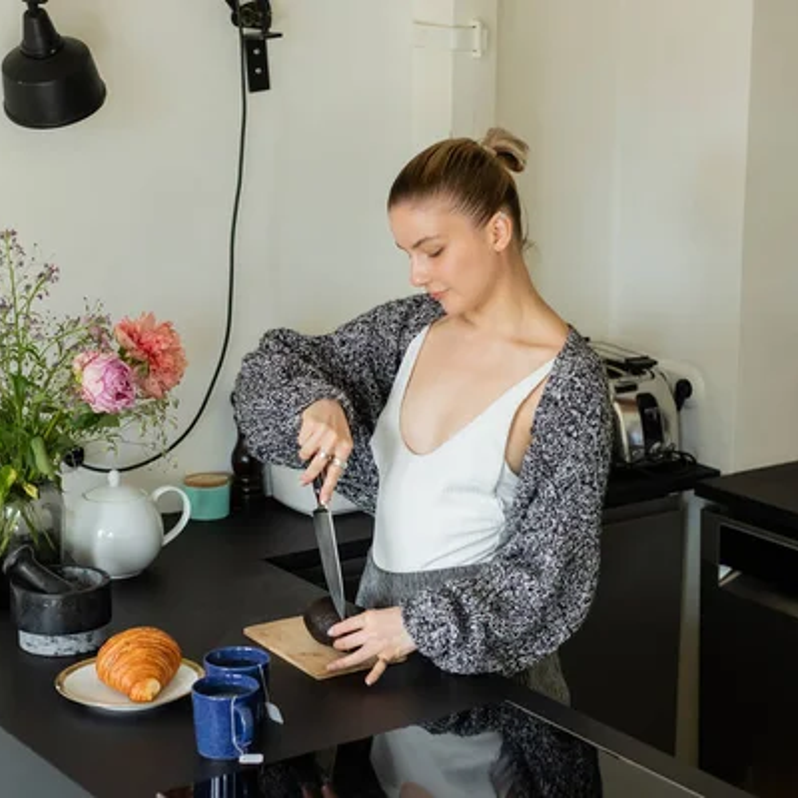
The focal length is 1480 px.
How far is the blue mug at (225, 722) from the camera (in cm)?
152.5
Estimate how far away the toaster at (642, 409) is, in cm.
272.5
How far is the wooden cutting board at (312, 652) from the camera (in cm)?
183.9
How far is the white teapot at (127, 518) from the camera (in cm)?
212.3
